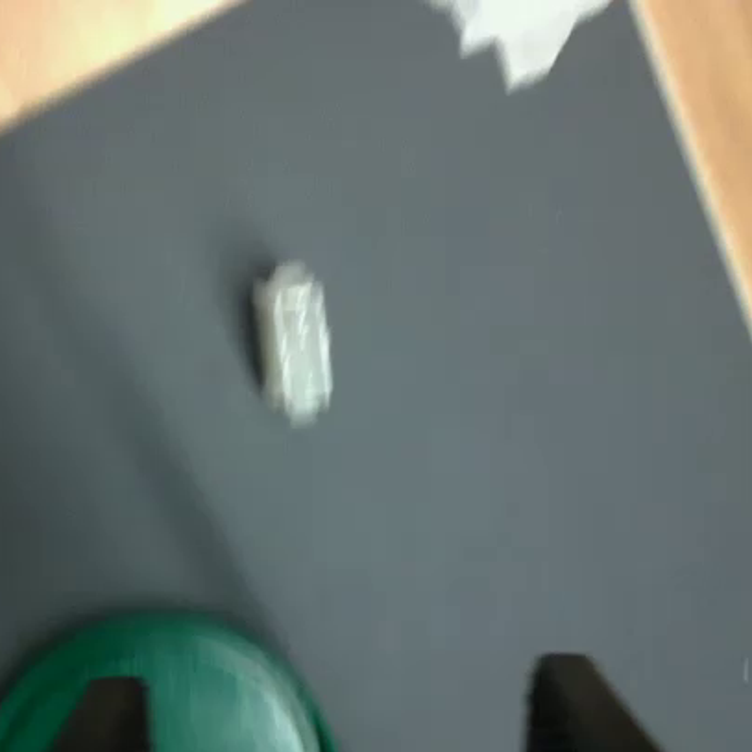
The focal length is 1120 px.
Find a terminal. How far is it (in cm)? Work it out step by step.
Location: (296, 344)
Endpoints: (288, 263), (300, 423)
Apparent size = √((300 - 288)² + (423 - 263)²) = 160 px
Real size ≈ 3.7 cm
Distance = focal length · real size / apparent size = 1120 · 3.7 / 160 = 25.9 cm
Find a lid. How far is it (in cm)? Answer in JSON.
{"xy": [226, 741], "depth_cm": 26.9}
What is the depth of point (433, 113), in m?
0.260
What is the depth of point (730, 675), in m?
0.304
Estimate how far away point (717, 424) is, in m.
0.291
